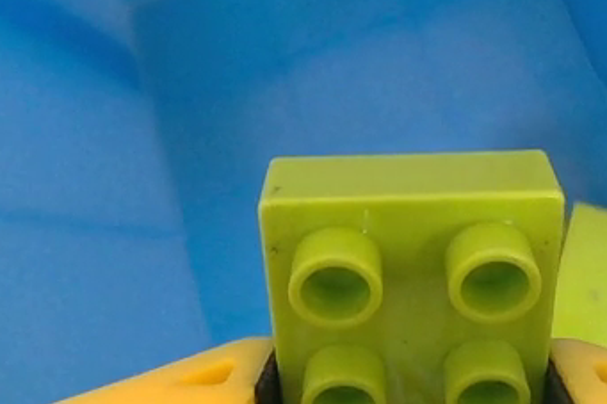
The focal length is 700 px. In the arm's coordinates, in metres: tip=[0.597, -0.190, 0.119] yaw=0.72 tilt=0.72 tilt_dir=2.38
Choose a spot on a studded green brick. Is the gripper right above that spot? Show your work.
Studded green brick: at (413, 264)
Going straight down, the gripper lands at: (411, 372)
Offset right in the image ≈ 0.003 m
Offset up in the image ≈ 0.013 m
Image right, in the arm's axes = (cos(yaw), sin(yaw)) = (cos(0.72), sin(0.72)) = (0.752, 0.659)
Image up, in the arm's axes = (-sin(yaw), cos(yaw)) = (-0.659, 0.752)
Move = offset right × image right + offset up × image up = 0.003 × (0.752, 0.659) + 0.013 × (-0.659, 0.752) = (-0.006, 0.012) m
Goal = tip + move = (0.597, -0.190) + (-0.006, 0.012) = (0.591, -0.178) m
Distance to move = √((-0.006)² + 0.012²) = 0.013 m
Lined up (within 0.02 m)? 0.013 < 0.02, so yes
